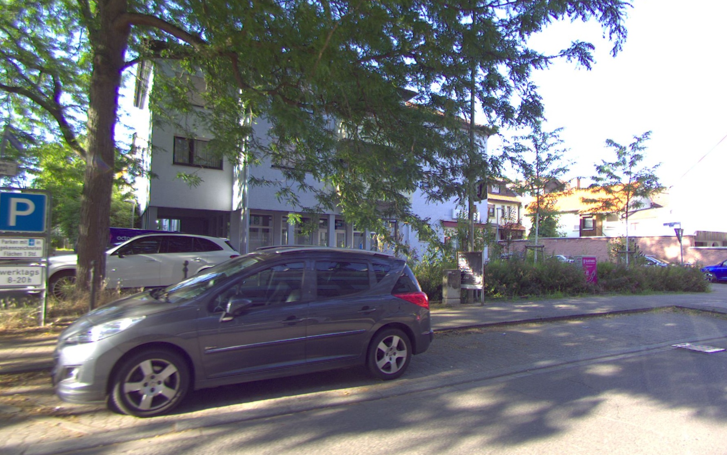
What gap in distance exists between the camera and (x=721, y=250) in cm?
2404

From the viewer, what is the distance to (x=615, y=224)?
117 feet

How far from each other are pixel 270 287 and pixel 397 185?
2.23 meters

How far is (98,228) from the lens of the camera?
8.11 m

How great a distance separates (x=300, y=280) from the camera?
4.45 m

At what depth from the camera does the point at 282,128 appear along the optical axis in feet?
13.0

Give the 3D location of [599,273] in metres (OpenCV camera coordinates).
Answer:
(8.51, 1.61, 14.33)

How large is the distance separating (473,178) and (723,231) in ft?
105

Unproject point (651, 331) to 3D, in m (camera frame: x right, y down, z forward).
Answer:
(5.68, 1.97, 7.82)

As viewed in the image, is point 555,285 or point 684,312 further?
point 555,285

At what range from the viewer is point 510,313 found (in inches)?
344

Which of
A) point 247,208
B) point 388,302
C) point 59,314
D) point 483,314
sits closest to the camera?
point 388,302

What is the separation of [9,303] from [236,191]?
970 cm

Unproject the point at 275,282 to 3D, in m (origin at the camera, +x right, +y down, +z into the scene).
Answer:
(-1.19, 0.72, 5.48)

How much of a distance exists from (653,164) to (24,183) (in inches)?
1045

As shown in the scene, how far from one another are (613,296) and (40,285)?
13853 mm

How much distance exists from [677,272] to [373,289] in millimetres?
16531

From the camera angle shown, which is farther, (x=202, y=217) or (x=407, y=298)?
(x=202, y=217)

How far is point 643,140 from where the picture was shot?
17563mm

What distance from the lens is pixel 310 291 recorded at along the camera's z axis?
446 cm

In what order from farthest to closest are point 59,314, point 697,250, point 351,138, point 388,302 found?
point 697,250, point 59,314, point 351,138, point 388,302

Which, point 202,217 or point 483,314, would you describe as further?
point 202,217

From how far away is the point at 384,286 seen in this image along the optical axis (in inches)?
196
